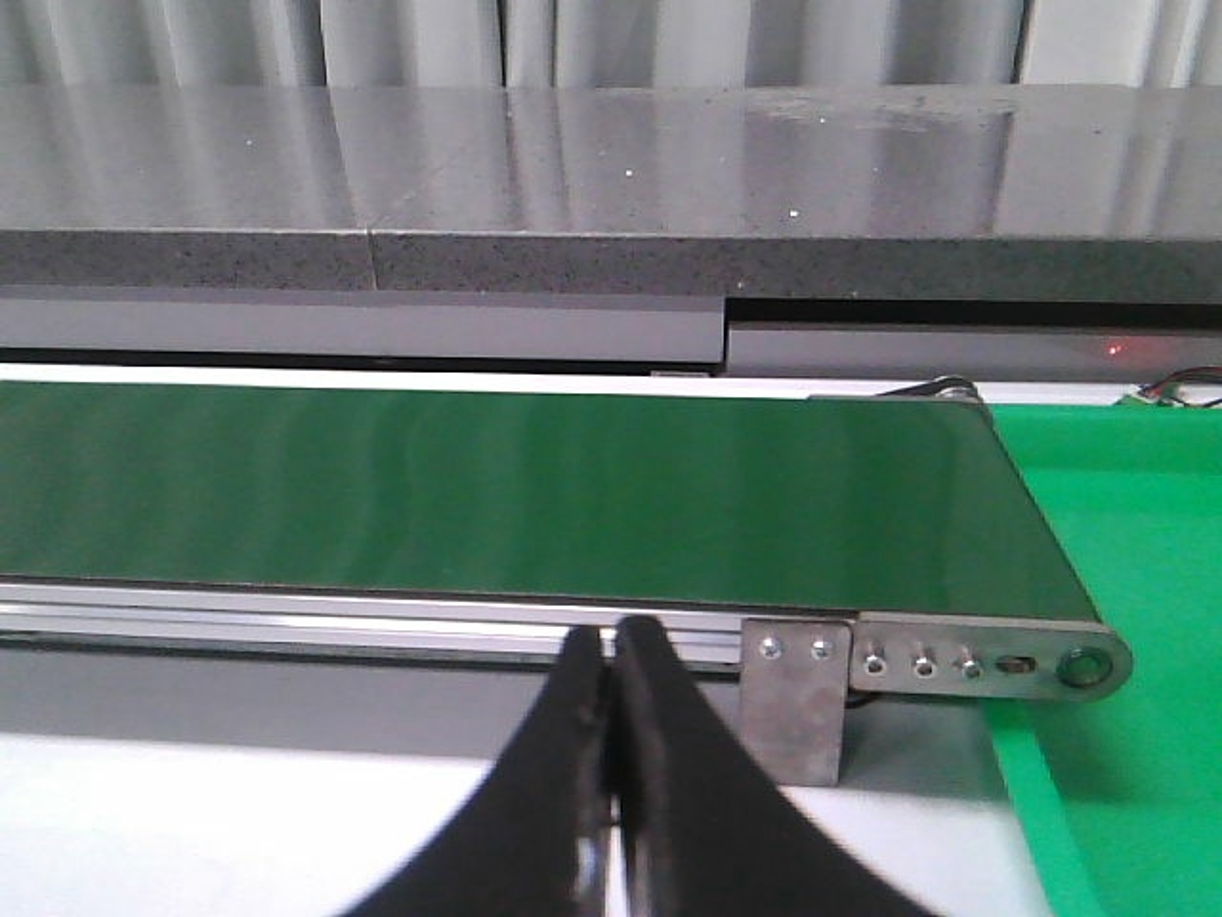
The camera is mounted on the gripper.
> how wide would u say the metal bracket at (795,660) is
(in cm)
3.3
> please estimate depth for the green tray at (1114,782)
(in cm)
31.4
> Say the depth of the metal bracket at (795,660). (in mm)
296
